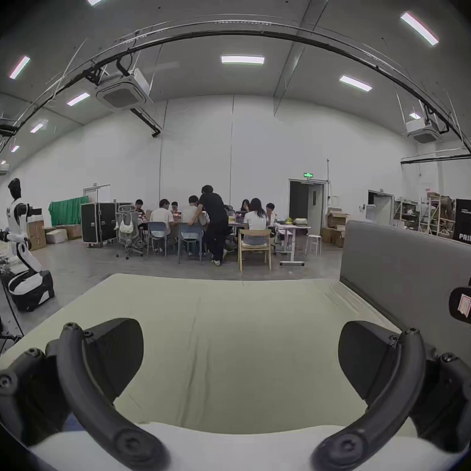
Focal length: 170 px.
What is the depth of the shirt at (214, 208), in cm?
294.2
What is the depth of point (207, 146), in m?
5.484
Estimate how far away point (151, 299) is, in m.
0.974
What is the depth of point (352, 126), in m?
5.499
